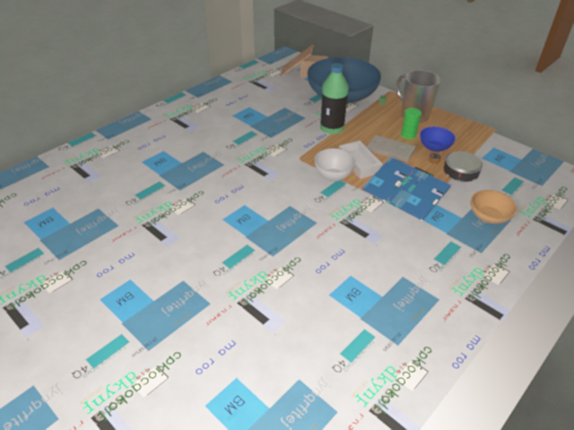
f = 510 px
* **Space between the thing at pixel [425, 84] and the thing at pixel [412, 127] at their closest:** 3.9 cm
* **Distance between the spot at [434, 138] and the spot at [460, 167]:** 16.2 cm
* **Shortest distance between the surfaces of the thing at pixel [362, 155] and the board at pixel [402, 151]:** 1.6 cm
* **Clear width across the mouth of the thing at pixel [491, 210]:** 8.9 cm
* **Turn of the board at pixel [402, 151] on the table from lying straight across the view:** 28 degrees
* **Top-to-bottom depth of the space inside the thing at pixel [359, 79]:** 6.7 cm
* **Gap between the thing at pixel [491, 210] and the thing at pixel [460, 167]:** 6.5 cm
